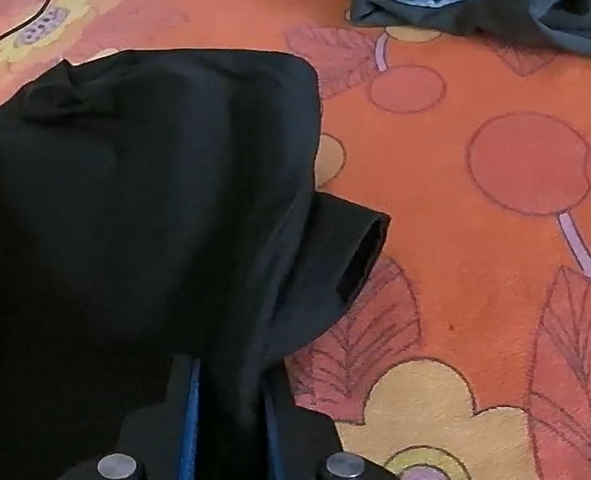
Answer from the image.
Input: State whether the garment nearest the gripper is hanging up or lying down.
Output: Lying down
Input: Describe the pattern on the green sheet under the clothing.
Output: The sheet is orange, not green, with flowers and leaves.
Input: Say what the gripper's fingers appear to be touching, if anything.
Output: The fingers appear to be touching a piece of black cloth.
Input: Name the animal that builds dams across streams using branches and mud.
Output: Beaver
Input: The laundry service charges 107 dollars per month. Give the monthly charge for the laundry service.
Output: 107 dollars
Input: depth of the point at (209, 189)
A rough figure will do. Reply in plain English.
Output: Somewhere near 140 mm.
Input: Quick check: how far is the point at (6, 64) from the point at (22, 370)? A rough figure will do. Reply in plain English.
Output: ~302 mm
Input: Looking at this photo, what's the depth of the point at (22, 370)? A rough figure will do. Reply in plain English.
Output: It's roughly 132 mm from the lens.
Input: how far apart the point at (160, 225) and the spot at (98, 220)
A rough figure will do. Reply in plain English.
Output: I get 21 mm.
